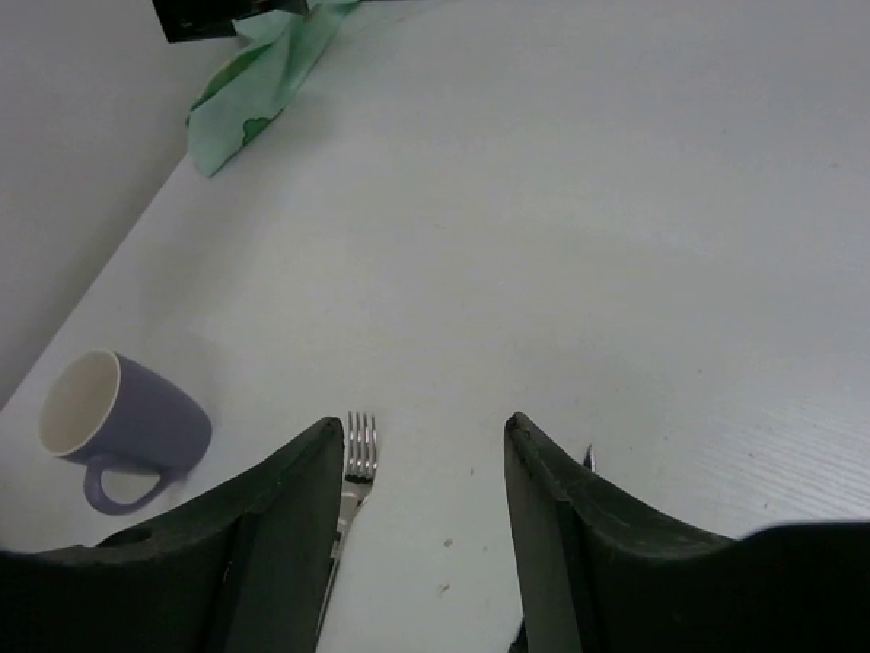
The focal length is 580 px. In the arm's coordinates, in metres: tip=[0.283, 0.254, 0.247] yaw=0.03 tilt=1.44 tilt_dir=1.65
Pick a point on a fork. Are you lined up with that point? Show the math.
Fork: pixel (360, 467)
Going straight down, the gripper lands at: (586, 578)
Gap right in the picture ≈ -0.146 m
Gap up in the picture ≈ 0.086 m
Picture right, in the arm's axes = (cos(yaw), sin(yaw)) = (cos(0.03), sin(0.03)) = (1.000, 0.030)
Picture up, in the arm's axes = (-sin(yaw), cos(yaw)) = (-0.030, 1.000)
Move = gap right · picture right + gap up · picture up = -0.146 · (1.000, 0.030) + 0.086 · (-0.030, 1.000) = (-0.149, 0.082) m
New position = tip + move = (0.283, 0.254) + (-0.149, 0.082) = (0.134, 0.336) m
Distance to move = √((-0.149)² + 0.082²) = 0.170 m
Lined up (within 0.02 m)? 0.170 ≥ 0.02, so no
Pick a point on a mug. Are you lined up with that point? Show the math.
Mug: pixel (117, 416)
Going straight down, the gripper lands at: (586, 578)
Gap right in the picture ≈ -0.282 m
Gap up in the picture ≈ 0.110 m
Picture right, in the arm's axes = (cos(yaw), sin(yaw)) = (cos(0.03), sin(0.03)) = (1.000, 0.030)
Picture up, in the arm's axes = (-sin(yaw), cos(yaw)) = (-0.030, 1.000)
Move = gap right · picture right + gap up · picture up = -0.282 · (1.000, 0.030) + 0.110 · (-0.030, 1.000) = (-0.285, 0.102) m
New position = tip + move = (0.283, 0.254) + (-0.285, 0.102) = (-0.002, 0.356) m
Distance to move = √((-0.285)² + 0.102²) = 0.303 m
Lined up (within 0.02 m)? 0.303 ≥ 0.02, so no
